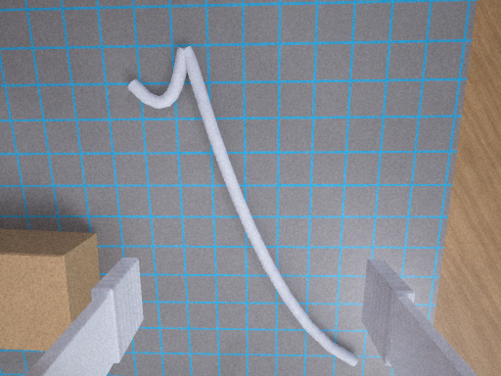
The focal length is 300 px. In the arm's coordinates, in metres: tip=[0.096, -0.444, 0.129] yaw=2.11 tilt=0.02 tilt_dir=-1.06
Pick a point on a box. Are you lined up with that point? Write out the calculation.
Box: pixel (44, 284)
Going straight down, the gripper lands at: (255, 218)
Error right in the image ≈ -0.110 m
Error up in the image ≈ -0.028 m
Image right, in the arm's axes = (cos(yaw), sin(yaw)) = (cos(2.11), sin(2.11)) = (-0.513, 0.858)
Image up, in the arm's axes = (-sin(yaw), cos(yaw)) = (-0.858, -0.513)
Move = error right × image right + error up × image up = -0.110 × (-0.513, 0.858) + (-0.028) × (-0.858, -0.513) = (0.080, -0.080) m
New position = tip + move = (0.096, -0.444) + (0.080, -0.080) = (0.176, -0.524) m
Length of the move = √(0.080² + (-0.080)²) = 0.113 m
Lined up (within 0.02 m)? 0.113 ≥ 0.02, so no
